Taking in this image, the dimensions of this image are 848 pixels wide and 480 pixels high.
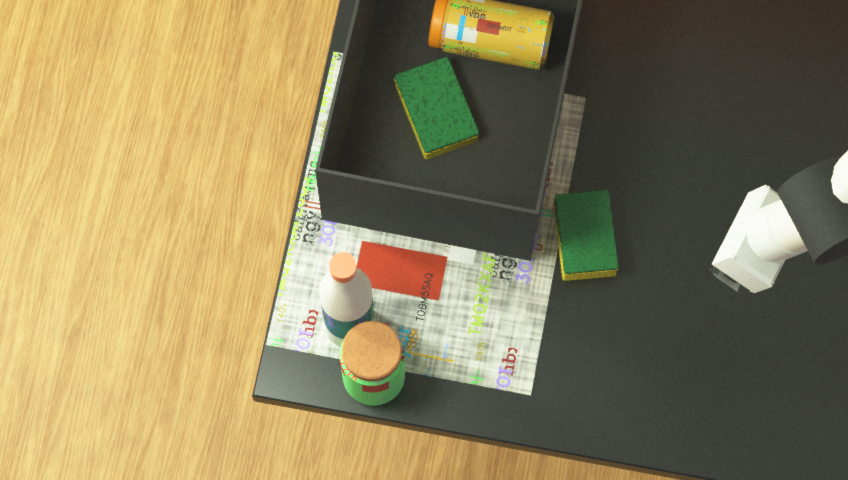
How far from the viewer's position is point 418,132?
2477 mm

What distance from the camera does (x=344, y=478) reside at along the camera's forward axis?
3250 mm

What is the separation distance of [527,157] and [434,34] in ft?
0.623

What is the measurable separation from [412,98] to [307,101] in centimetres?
98.8

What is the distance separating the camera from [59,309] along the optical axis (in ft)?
10.958

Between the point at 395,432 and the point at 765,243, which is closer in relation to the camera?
the point at 765,243

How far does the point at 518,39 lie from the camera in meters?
2.473

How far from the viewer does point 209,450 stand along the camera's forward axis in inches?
128.50

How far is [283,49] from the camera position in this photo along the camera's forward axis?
3.491 metres

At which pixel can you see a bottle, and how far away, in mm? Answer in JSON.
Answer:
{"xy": [345, 297], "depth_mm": 2263}

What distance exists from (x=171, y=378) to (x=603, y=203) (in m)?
1.097

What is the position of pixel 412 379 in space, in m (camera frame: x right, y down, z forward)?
(-0.014, 0.166, 2.410)

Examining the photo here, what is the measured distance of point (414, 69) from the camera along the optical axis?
8.216 ft

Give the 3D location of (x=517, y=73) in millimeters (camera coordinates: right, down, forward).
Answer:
(117, -208, 2533)

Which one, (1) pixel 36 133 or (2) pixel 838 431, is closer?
(2) pixel 838 431

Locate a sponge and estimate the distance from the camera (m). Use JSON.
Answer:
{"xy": [585, 235], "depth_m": 2.432}

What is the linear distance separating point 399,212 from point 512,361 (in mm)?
225

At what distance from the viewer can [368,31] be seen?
253.8 cm

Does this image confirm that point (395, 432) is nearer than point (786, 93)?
No
